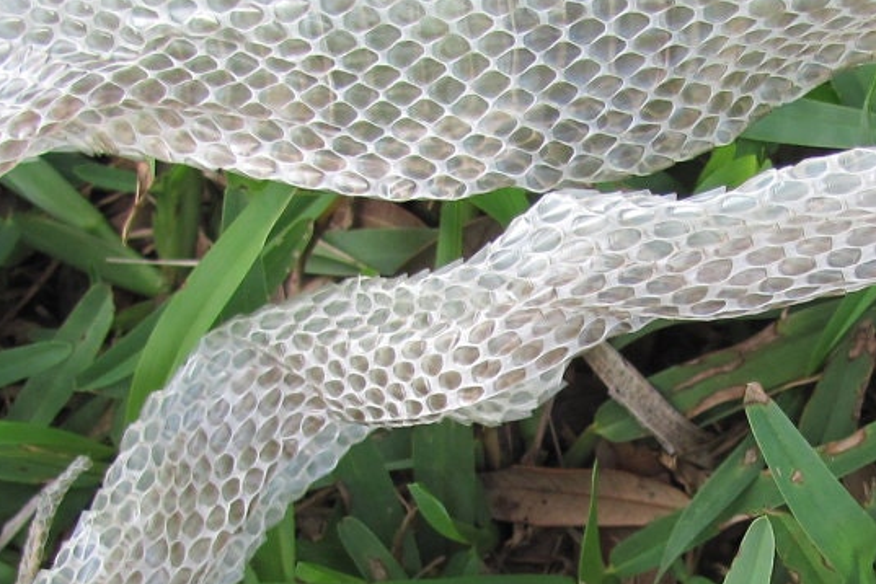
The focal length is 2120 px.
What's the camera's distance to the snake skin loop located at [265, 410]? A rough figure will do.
25 cm
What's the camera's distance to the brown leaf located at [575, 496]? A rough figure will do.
26 cm
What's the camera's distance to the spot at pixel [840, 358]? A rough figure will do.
25 cm
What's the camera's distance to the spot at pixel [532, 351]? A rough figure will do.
24 cm
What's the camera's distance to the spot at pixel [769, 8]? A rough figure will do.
23 cm
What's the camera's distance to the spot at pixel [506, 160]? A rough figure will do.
24 cm
